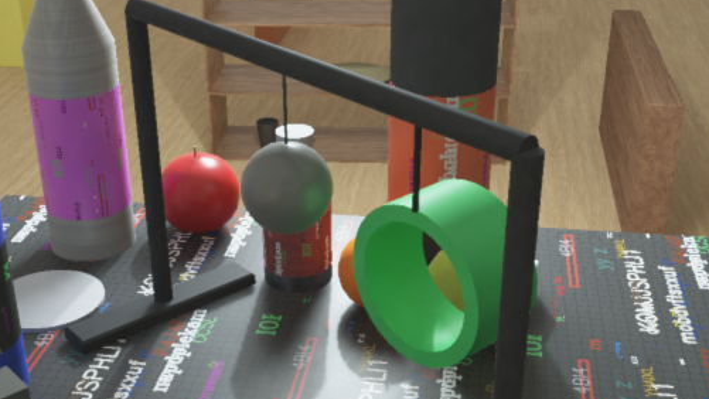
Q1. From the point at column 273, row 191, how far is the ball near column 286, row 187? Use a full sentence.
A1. A straight line from the point at column 273, row 191 to the ball near column 286, row 187 would be 8 mm long.

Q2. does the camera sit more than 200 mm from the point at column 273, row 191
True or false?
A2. True

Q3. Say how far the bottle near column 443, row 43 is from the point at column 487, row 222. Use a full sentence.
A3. distance from the bottle near column 443, row 43 to the point at column 487, row 222 is roughly 279 mm

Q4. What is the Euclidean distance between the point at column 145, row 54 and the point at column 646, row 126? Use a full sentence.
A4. Between the point at column 145, row 54 and the point at column 646, row 126, the distance is 1725 mm.

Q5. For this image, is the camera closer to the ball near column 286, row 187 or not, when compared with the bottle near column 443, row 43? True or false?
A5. True

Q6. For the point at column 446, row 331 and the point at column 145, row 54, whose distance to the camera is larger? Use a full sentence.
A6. Between the point at column 145, row 54 and the point at column 446, row 331, the one that lies farther from the camera is the point at column 145, row 54.

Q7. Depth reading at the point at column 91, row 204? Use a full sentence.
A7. The point at column 91, row 204 is at a depth of 851 mm.

